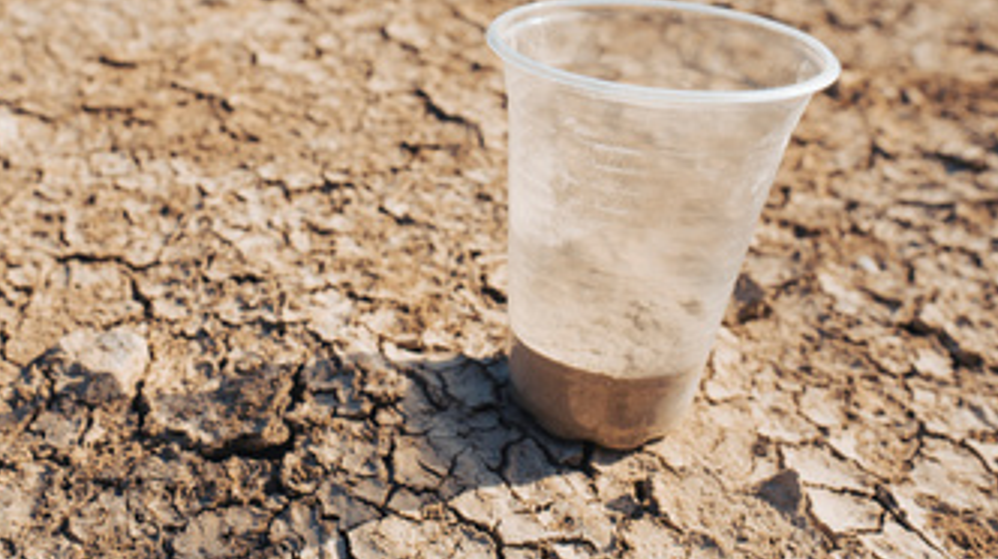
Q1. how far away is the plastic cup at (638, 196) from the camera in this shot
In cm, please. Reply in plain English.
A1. The distance from the camera to the plastic cup at (638, 196) is 26.9 cm.

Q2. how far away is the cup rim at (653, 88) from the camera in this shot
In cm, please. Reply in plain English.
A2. The distance from the camera to the cup rim at (653, 88) is 25.3 cm.

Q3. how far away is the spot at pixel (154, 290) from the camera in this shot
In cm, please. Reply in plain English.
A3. The distance from the camera to the spot at pixel (154, 290) is 34.0 cm.

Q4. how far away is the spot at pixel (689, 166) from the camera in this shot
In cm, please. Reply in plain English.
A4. The distance from the camera to the spot at pixel (689, 166) is 26.3 cm.

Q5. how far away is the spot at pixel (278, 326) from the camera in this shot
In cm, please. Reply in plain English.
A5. The distance from the camera to the spot at pixel (278, 326) is 33.1 cm.

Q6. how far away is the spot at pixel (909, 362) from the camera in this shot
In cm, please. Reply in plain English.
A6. The distance from the camera to the spot at pixel (909, 362) is 34.2 cm.

